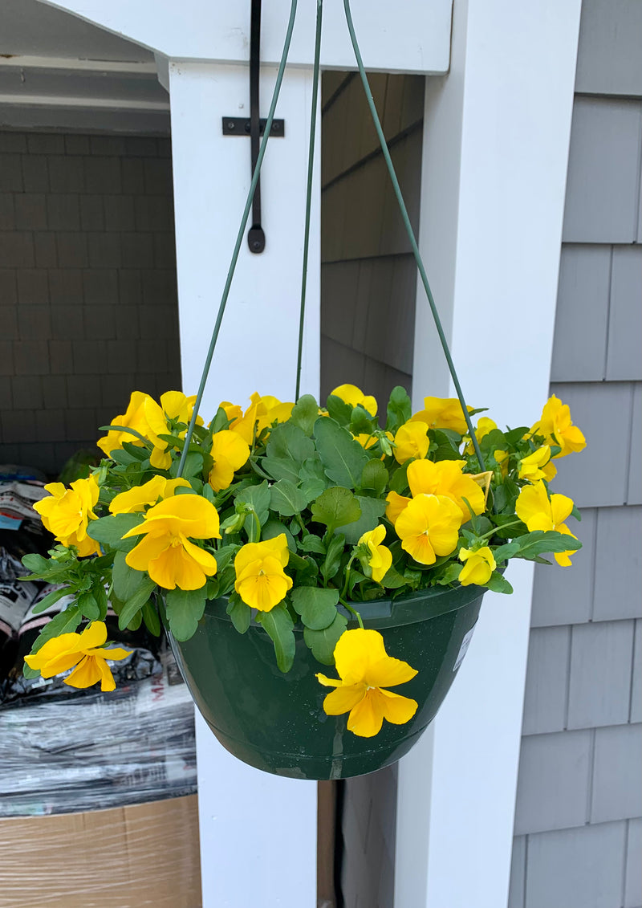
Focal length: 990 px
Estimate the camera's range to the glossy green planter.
76.6 cm.
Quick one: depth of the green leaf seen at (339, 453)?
78.0 cm.
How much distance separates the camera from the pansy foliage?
76.0 cm.
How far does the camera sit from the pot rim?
73.5 cm.
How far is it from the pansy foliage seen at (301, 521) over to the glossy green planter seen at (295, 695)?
13.5 cm.
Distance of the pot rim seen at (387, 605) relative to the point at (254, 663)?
11.3 cm.
